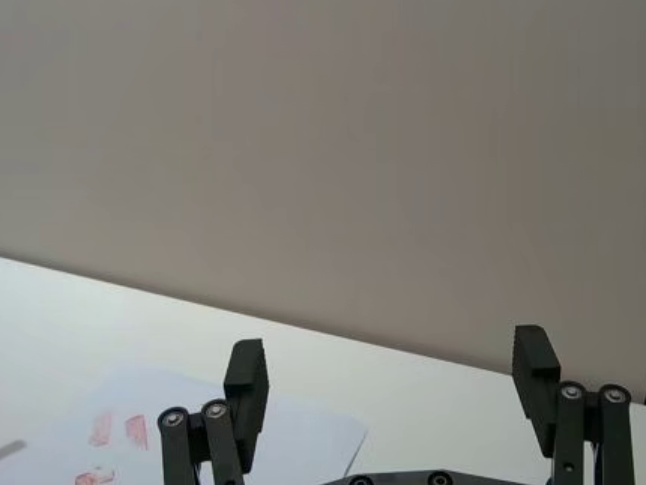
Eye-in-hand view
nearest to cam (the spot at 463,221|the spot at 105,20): spot at 463,221
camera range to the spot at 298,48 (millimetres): 418
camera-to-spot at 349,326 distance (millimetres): 494
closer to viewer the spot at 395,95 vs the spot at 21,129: spot at 395,95
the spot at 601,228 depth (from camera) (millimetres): 370
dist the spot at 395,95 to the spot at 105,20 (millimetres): 254
